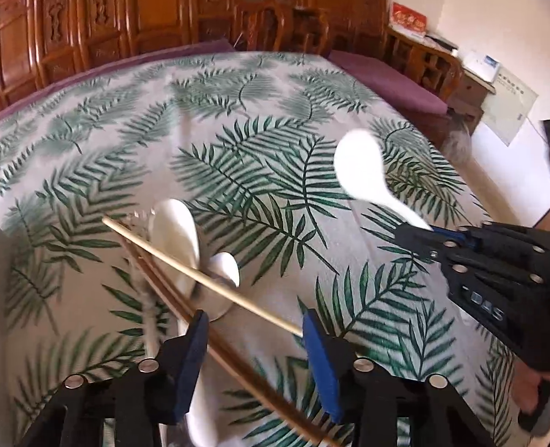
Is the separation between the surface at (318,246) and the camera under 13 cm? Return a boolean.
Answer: False
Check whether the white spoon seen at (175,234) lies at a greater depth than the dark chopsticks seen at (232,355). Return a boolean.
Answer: True
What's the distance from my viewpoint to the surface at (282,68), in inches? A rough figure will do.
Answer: 17 in
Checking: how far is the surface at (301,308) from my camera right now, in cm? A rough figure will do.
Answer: 16 cm
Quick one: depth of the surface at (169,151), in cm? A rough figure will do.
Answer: 24 cm
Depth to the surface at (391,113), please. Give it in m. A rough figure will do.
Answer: 0.37 m
